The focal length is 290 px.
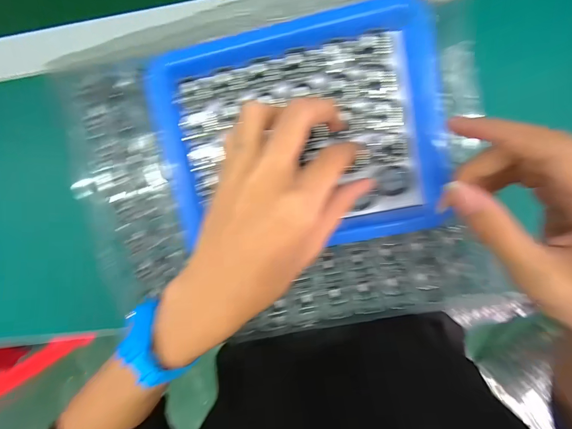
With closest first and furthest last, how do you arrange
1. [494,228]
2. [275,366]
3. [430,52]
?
[494,228] → [430,52] → [275,366]

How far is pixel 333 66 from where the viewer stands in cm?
22.7

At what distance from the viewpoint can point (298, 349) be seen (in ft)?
1.256

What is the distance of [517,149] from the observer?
141 mm

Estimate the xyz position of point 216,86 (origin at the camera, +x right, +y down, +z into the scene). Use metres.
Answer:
(-0.058, -0.107, 0.239)

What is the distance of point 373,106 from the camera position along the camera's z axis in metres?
0.231

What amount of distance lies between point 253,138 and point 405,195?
15.1 centimetres

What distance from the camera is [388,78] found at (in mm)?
225

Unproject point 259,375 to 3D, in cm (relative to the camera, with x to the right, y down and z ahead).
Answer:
(-3.3, 19.9, 36.0)

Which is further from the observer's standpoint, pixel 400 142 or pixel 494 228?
pixel 400 142

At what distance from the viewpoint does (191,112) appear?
0.242m

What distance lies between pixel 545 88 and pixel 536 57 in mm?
40

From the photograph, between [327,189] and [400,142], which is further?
[400,142]

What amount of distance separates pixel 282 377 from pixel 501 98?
0.477 m

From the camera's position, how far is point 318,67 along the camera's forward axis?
22.8 centimetres

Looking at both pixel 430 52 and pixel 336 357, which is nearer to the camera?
pixel 430 52

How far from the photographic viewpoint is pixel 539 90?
1.118 ft

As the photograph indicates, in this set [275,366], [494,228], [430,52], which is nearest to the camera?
[494,228]

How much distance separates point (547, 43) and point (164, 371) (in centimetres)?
50.6

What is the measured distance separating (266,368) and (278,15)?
386mm

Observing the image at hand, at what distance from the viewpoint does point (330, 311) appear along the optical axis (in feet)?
0.940

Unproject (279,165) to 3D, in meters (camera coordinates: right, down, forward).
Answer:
(-0.004, -0.027, 0.158)

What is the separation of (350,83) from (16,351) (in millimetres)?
1343
